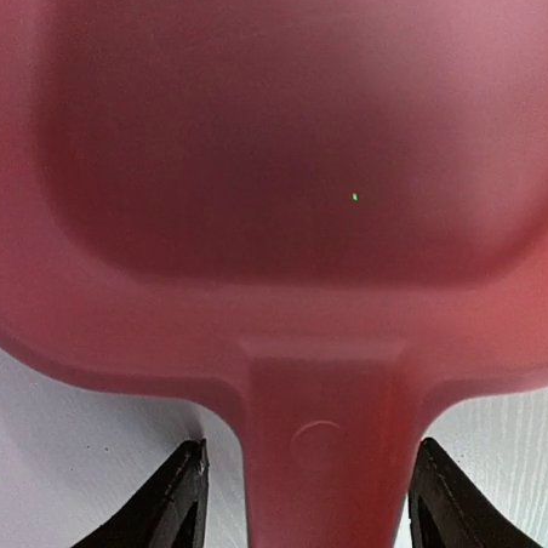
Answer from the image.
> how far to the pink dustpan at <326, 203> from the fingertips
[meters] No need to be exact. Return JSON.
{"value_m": 0.06}
